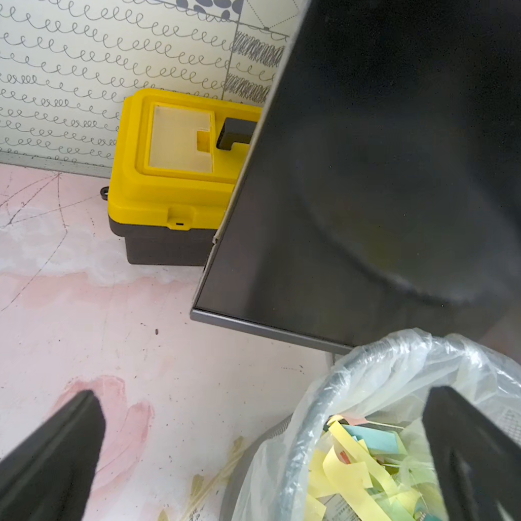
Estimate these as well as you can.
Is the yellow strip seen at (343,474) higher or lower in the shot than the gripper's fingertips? lower
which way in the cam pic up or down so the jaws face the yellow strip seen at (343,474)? down
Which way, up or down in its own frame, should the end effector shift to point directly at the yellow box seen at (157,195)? down
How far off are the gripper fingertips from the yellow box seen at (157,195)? roughly 296 mm
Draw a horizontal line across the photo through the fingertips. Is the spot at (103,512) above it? no
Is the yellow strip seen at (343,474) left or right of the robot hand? right
